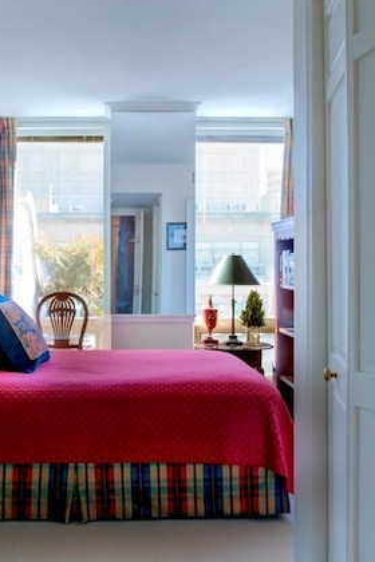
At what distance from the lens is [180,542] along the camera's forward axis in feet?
10.2

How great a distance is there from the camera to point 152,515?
337 centimetres

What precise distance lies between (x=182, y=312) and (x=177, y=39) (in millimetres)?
2418

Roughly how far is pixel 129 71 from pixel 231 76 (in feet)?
2.50

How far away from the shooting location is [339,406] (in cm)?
201

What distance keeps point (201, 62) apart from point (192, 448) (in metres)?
2.81

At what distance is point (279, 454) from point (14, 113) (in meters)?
4.08

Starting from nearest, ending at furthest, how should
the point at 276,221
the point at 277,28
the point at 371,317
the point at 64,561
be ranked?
the point at 371,317 < the point at 64,561 < the point at 277,28 < the point at 276,221

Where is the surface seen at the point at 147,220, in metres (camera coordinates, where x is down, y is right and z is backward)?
(-0.53, -0.35, -6.04)

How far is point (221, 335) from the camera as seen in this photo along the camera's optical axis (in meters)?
6.18

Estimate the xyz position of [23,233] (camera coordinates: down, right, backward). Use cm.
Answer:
(-42, -147, -610)

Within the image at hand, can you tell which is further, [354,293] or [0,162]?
[0,162]

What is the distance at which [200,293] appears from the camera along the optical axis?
622 cm

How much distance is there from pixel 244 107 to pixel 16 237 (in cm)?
231

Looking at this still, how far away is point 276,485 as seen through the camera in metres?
3.42

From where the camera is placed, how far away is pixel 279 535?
3.20 meters

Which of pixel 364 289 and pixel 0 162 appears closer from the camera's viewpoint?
pixel 364 289

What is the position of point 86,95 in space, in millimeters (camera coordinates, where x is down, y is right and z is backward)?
(-1511, -827, -5624)

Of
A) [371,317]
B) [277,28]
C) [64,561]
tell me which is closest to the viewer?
[371,317]

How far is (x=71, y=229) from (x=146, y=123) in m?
1.15

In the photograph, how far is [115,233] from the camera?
6.00m

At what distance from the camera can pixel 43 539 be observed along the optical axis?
311 cm

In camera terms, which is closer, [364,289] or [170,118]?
[364,289]
